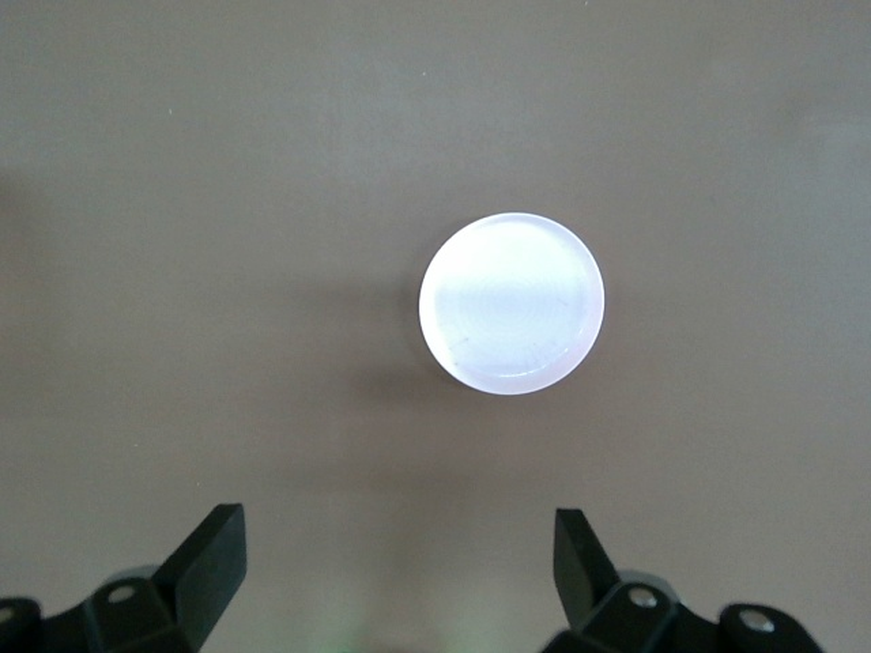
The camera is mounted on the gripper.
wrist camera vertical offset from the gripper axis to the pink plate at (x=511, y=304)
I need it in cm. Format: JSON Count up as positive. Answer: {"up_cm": 4.1}
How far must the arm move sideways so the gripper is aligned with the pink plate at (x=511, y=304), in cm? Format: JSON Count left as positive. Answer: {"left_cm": -8.9}
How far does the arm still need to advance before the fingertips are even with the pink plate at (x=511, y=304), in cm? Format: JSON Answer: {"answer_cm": 38.4}
